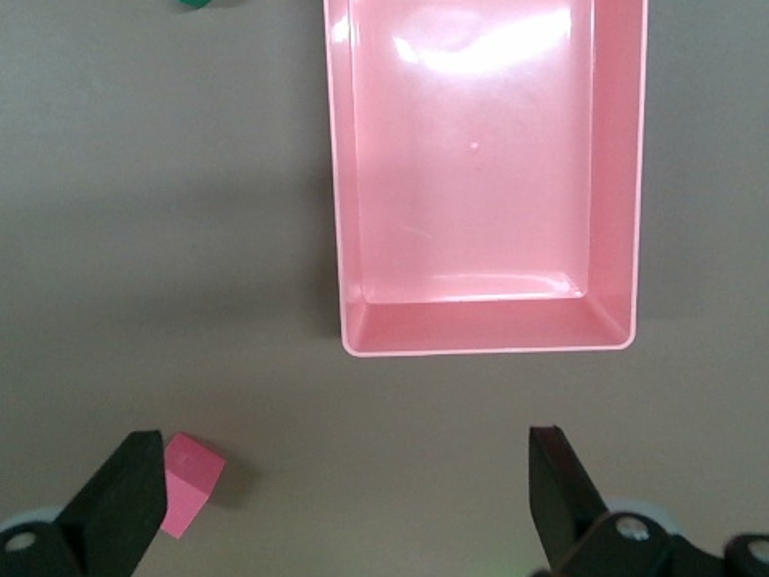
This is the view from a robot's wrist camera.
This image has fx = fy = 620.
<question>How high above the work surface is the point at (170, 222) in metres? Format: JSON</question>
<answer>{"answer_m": 0.000}</answer>
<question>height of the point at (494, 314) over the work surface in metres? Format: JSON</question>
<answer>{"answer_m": 0.032}</answer>
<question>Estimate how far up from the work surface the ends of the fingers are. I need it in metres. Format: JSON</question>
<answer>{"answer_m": 0.430}</answer>
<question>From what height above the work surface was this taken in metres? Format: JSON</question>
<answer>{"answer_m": 0.578}</answer>
